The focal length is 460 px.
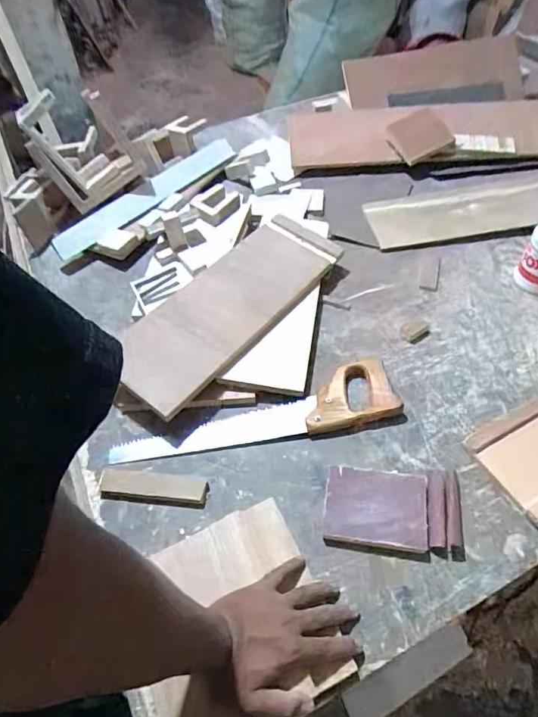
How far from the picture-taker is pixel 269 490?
0.630 m

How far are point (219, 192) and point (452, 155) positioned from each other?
0.530 m

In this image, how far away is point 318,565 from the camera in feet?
1.855

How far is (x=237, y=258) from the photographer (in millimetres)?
827

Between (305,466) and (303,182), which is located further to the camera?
(303,182)

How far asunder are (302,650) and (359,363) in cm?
40.2

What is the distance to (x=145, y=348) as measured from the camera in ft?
2.311

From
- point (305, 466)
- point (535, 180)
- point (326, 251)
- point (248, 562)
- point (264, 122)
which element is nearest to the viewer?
point (248, 562)

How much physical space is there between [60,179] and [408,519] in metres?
0.876

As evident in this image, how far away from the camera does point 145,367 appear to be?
2.261ft

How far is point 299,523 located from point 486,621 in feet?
3.067

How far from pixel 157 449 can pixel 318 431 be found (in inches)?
9.24

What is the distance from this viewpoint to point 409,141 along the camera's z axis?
113.1 centimetres

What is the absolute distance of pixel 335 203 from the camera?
0.991 meters

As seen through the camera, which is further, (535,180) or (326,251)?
(535,180)

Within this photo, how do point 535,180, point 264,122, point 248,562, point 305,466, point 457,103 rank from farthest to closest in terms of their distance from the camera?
point 264,122, point 457,103, point 535,180, point 305,466, point 248,562

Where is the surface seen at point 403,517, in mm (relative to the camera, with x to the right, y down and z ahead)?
(168, 198, 576)

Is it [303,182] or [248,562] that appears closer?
[248,562]

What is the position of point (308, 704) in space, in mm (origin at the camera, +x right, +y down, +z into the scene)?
(38, 336, 448)

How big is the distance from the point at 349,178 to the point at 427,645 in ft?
3.669

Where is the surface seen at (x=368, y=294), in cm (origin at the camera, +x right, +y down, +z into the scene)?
(18.0, -11.6, 84.1)

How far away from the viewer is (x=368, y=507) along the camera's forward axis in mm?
588

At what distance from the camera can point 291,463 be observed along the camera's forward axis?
65.0 centimetres
